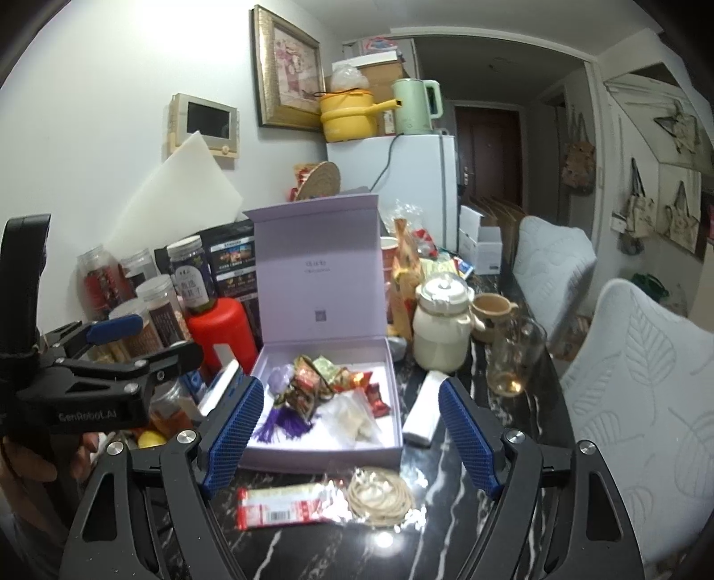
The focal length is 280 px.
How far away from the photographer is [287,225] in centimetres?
45.9

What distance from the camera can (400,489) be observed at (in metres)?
0.262

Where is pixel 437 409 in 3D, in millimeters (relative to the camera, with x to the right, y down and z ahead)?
(123, 150, 359)

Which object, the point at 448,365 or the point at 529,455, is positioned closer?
the point at 529,455

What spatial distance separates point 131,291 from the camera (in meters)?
0.351

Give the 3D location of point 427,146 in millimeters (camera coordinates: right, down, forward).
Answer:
(284, -590, 873)

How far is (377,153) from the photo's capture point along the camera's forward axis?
0.942 metres

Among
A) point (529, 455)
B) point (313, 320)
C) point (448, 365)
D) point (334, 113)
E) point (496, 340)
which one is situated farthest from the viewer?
point (334, 113)

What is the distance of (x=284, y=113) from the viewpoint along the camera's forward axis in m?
0.738

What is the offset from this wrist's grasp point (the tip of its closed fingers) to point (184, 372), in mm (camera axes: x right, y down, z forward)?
(-102, 5, 12)

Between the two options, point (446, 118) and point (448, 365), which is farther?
point (446, 118)

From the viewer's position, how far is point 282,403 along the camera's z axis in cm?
37.1

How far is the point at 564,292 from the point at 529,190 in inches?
133.97

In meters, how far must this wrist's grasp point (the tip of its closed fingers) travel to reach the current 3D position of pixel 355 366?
0.363

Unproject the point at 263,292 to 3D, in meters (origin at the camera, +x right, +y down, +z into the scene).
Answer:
(-0.154, -0.021, 0.470)

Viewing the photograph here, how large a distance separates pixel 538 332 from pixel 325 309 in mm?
350

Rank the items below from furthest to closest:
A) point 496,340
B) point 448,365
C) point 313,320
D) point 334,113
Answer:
point 334,113 → point 313,320 → point 448,365 → point 496,340

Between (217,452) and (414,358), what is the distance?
0.451 meters

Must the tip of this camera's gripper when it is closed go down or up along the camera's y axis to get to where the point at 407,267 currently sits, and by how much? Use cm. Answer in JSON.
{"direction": "up", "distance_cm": 9.5}

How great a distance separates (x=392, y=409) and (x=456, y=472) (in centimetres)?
13.1

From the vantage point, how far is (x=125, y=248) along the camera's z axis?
1.203 feet

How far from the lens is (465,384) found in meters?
0.416

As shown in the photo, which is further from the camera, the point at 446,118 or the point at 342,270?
the point at 446,118

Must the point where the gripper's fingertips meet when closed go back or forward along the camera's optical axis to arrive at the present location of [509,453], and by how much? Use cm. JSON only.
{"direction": "back", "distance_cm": 6.1}

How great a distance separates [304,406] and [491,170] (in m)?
3.848

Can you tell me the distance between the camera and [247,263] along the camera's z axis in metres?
0.467

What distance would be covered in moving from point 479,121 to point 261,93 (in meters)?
3.411
